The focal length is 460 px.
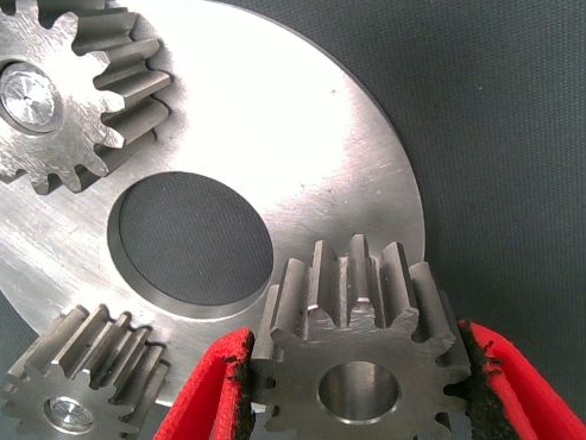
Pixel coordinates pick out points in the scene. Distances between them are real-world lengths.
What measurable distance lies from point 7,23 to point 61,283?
0.251 feet

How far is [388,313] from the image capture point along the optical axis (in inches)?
3.11

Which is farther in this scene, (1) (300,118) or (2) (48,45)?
(1) (300,118)

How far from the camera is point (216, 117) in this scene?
106 millimetres

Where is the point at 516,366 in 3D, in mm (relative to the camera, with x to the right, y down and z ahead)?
(37, 25, 74)

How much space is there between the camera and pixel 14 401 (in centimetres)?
12.0

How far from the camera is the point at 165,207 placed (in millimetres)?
125

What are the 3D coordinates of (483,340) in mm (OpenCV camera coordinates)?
(35, 22, 81)

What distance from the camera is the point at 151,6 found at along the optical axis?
0.319 feet

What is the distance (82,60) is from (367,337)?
0.068 metres

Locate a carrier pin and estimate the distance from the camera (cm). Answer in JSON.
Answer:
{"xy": [26, 95], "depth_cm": 8.5}

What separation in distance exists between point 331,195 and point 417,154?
0.023 m

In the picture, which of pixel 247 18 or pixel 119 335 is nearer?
pixel 247 18

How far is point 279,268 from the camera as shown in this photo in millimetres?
122

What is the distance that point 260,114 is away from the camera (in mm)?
105

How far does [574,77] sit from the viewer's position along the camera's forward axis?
0.323 feet

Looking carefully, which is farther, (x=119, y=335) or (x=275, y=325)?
(x=119, y=335)

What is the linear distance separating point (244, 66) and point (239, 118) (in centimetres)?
1.2
